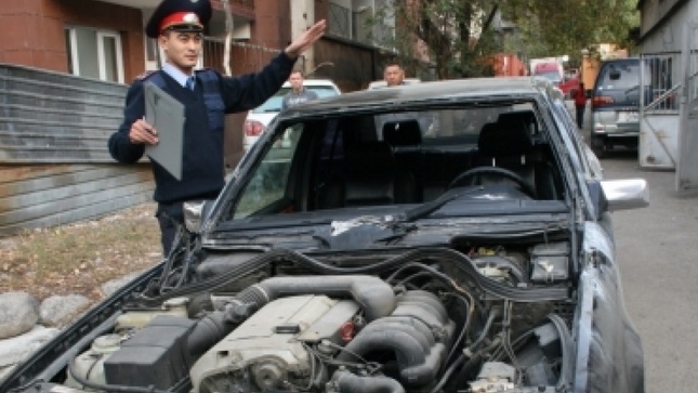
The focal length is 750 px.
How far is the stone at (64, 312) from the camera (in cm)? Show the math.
Edge pixels: (39, 307), (90, 303)
True size ≈ 36.3 cm
Size in pixels = sqrt((90 - 39)^2 + (307 - 303)^2) = 51 px
Distance from the camera = focal length * true size / size in pixels = 750 * 36.3 / 51 = 533.8 cm
